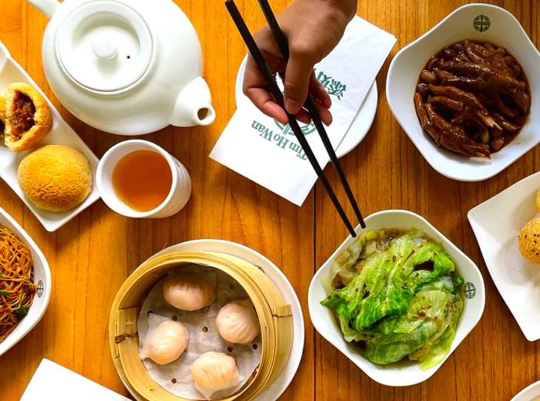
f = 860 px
Based on this photo, what's the distance between the surface at (11, 217) and the white teacup @ (173, 195)?
17.4 cm
Let me know the depth of the white bowl of greens @ (397, 298).
73.3 cm
Is the gap between the camera and the surface at (11, 217) smaller than 100 cm?
yep
Compute the depth of the paper napkin @ (279, 142) in camera coordinates.
78.2 cm
The parchment paper in steamer @ (197, 336) is how far from the camera?
79.2 cm
Are the camera and the white teacup @ (173, 195) separated by more than 40 cm?
yep
